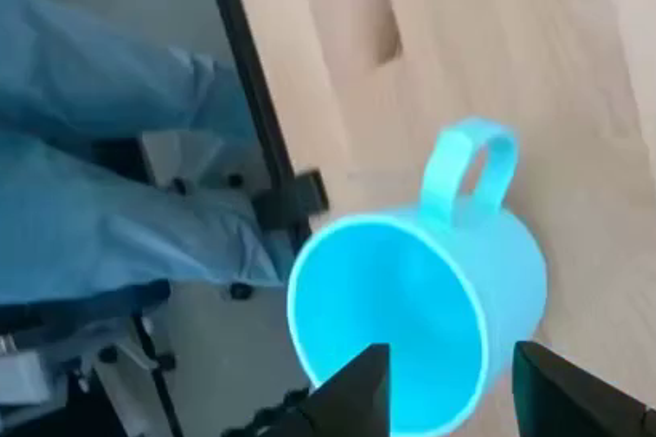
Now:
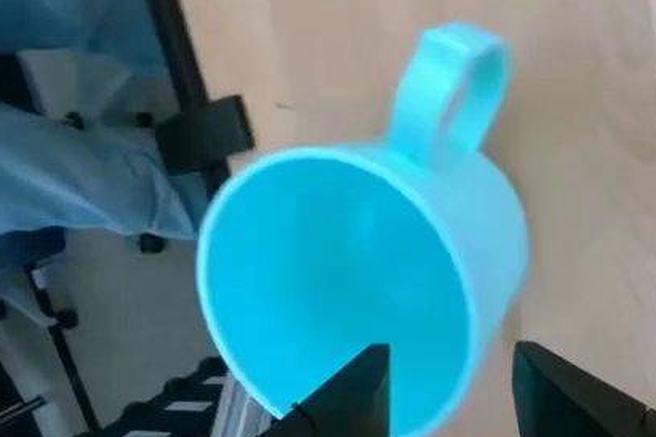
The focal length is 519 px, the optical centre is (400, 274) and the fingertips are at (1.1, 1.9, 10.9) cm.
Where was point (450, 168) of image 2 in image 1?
[472, 226]
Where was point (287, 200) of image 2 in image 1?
[351, 253]
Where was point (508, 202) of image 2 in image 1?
[527, 246]
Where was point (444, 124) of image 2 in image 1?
[460, 196]
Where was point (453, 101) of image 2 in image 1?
[464, 180]
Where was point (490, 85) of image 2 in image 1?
[503, 162]
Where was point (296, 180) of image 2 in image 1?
[357, 241]
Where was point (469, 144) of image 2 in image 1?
[493, 203]
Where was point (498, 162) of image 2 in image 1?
[519, 214]
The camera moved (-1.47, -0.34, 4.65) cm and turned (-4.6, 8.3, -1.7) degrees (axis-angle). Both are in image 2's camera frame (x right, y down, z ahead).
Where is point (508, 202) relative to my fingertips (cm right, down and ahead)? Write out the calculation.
Match in image 1: (527, 246)
Lens distortion: small
Corrected for the turn = (527, 246) rotated by (4.6, -8.3, 1.7) degrees = (451, 208)
Parallax in x = 451 - 508 = -57 px
Pixels from centre = 451 - 400 = 51 px
Depth = (focal length × move right - pixels from centre × move ahead) / parallax = (519 × (-1.47) - 51 × 4.65) / (-57) = (-762.93 - 237.15) / (-57) = -1000.08 / (-57) = 17.5 cm
Right of the camera = (x - centre x) × depth / focal length = (508 - 400) × 17.5 / 519 = 3.6 cm
Down from the camera = (y - centre y) × depth / focal length = (202 - 274) × 17.5 / 519 = -2.4 cm
Offset = (right, down, depth) - fingertips = (3.6, -2.4, 17.5) - (1.1, 1.9, 10.9) = (2.5, -4.3, 6.6) cm
Between the fingers? no
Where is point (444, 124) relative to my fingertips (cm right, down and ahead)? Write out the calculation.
Match in image 1: (460, 196)
Lens distortion: small
Corrected for the turn = (460, 196) rotated by (4.6, -8.3, 1.7) degrees = (388, 154)
Parallax in x = 388 - 444 = -56 px
Pixels from centre = 388 - 400 = -12 px
Depth = (focal length × move right - pixels from centre × move ahead) / parallax = (519 × (-1.47) - (-12) × 4.65) / (-56) = (-762.93 - (-55.8)) / (-56) = -707.13 / (-56) = 12.6 cm
Right of the camera = (x - centre x) × depth / focal length = (444 - 400) × 12.6 / 519 = 1.1 cm
Down from the camera = (y - centre y) × depth / focal length = (124 - 274) × 12.6 / 519 = -3.6 cm
Offset = (right, down, depth) - fingertips = (1.1, -3.6, 12.6) - (1.1, 1.9, 10.9) = (0.0, -5.5, 1.7) cm
Between the fingers? no
